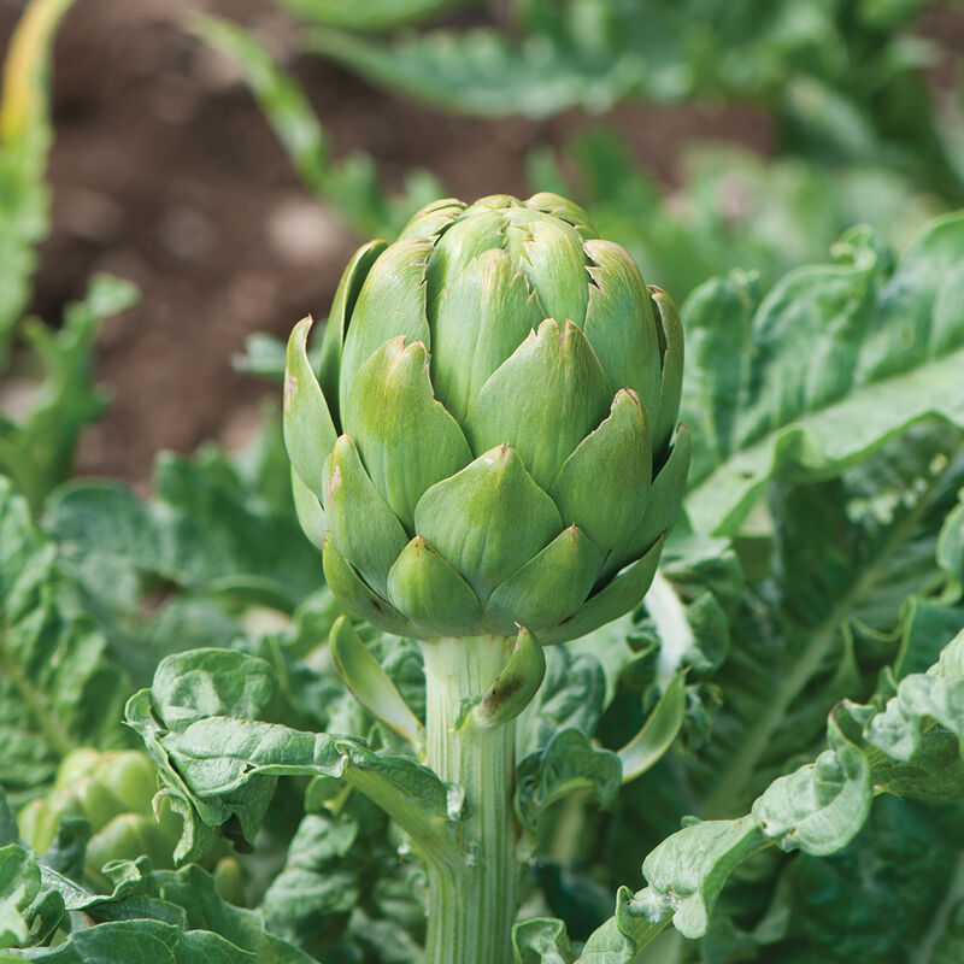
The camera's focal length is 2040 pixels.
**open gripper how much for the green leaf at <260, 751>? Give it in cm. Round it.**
It's about 4 cm across.

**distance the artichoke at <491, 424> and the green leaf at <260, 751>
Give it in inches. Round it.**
Around 4 in, point to point.

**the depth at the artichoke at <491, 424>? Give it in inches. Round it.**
I'd say 18 in.

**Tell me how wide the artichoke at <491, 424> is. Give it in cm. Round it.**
About 9 cm.

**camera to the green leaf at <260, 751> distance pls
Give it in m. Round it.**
0.49 m.

